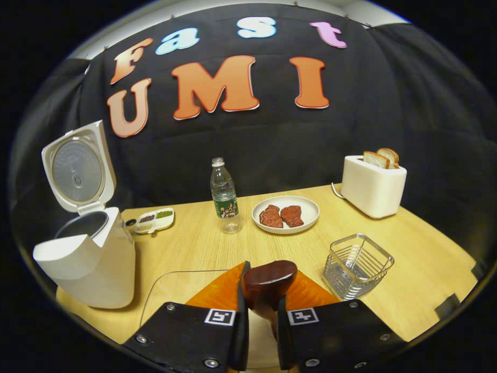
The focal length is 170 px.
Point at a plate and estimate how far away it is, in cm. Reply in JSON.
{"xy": [283, 201], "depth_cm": 58.8}
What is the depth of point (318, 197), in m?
0.614
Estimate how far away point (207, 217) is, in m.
0.566
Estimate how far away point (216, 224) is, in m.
0.516
